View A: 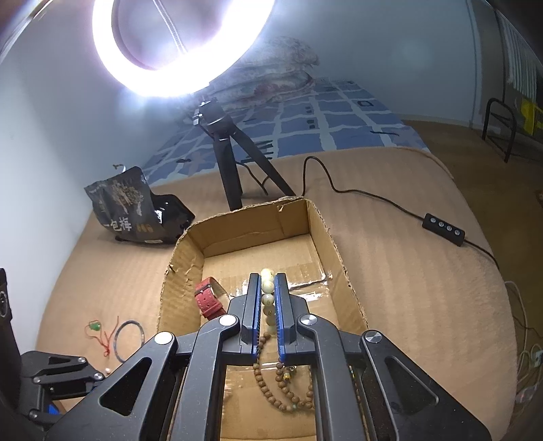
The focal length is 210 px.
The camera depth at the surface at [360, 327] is 13.0 cm.
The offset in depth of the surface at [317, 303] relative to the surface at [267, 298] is 8.5 cm.
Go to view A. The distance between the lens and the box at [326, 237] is 19.8 cm.
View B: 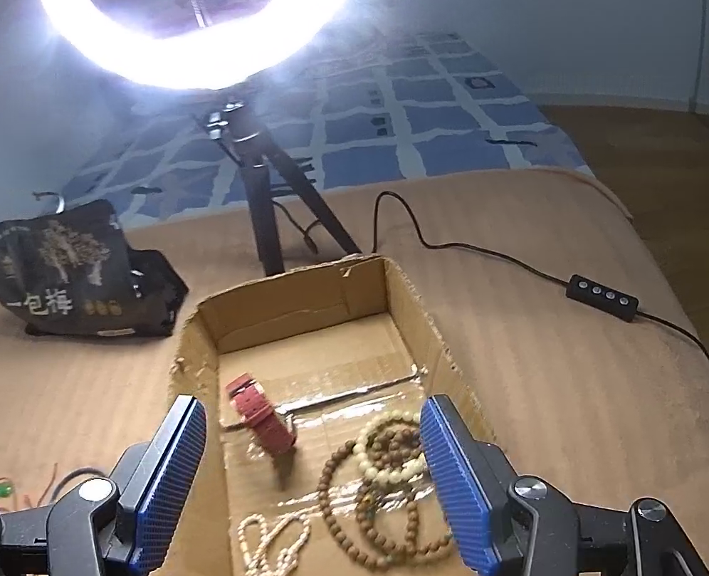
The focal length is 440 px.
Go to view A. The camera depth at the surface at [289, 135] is 54.1 cm.
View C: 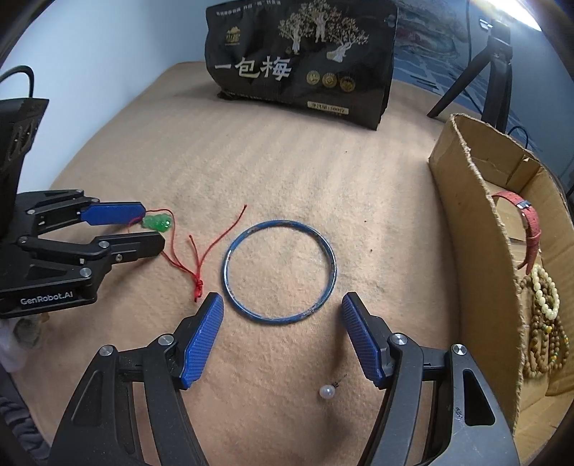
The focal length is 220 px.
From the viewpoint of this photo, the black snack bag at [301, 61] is 17.7 cm away.
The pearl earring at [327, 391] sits 9.2 cm from the camera.
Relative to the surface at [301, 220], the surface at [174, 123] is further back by 8.7 cm.
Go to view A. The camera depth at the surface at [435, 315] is 15.0 cm.
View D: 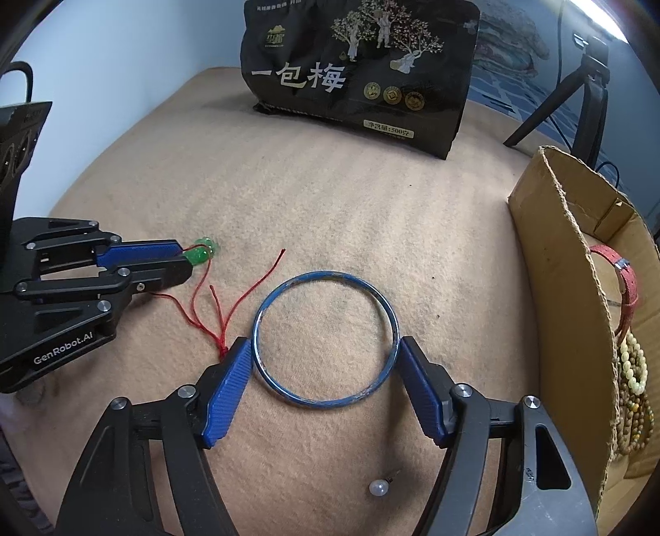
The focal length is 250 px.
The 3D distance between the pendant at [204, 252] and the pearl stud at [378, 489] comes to 15.7 cm.
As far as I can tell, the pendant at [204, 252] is 14.4 cm from the camera.
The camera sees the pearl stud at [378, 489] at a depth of 7.7 cm.
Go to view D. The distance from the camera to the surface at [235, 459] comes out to 8.9 cm.
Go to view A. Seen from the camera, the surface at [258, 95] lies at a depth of 82.9 cm.
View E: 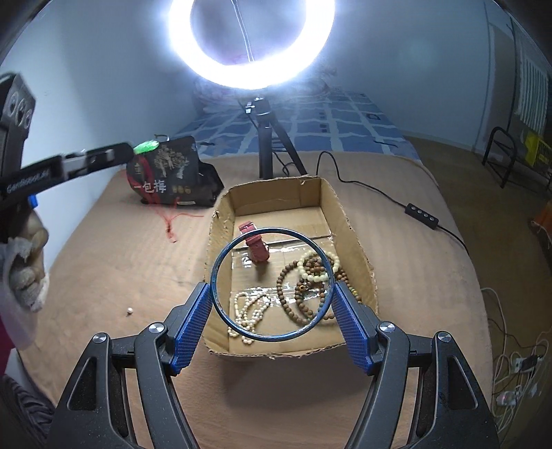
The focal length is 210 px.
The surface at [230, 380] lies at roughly 19.3 cm from the camera.
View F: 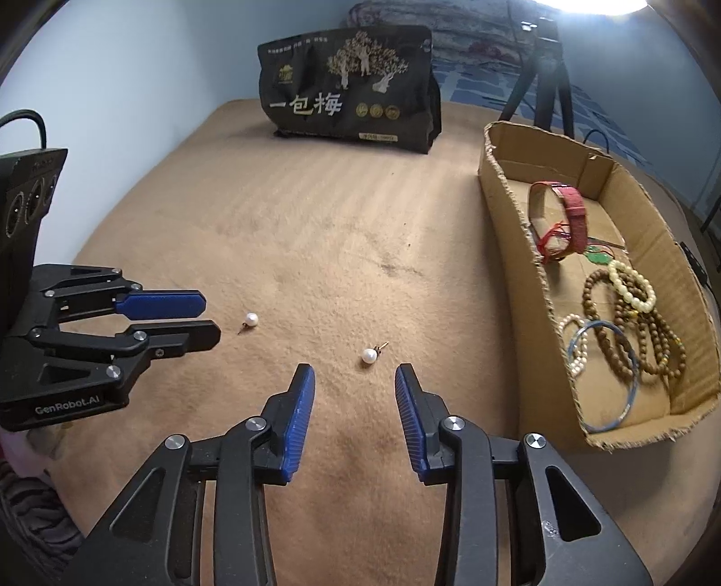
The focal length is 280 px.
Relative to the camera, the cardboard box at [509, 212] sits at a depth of 13.7 cm.
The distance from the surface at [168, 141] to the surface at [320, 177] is 40.7 cm.
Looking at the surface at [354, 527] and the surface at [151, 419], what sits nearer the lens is the surface at [354, 527].
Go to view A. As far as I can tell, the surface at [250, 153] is 25.6 cm from the camera.
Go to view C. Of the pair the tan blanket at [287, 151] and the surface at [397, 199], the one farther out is the tan blanket at [287, 151].
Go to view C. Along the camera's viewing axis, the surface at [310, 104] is 20.8 cm out.
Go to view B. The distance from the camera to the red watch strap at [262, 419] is 25.0 cm.
